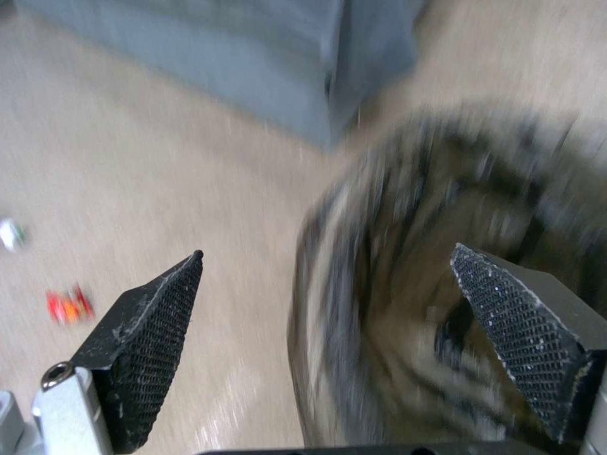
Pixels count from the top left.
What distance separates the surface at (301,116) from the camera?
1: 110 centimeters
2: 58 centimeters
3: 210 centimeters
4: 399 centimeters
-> 2
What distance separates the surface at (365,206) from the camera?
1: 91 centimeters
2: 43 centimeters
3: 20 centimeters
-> 3
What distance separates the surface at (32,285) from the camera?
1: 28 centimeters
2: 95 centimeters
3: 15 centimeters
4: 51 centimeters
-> 4
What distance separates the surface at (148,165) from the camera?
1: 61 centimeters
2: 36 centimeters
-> 1
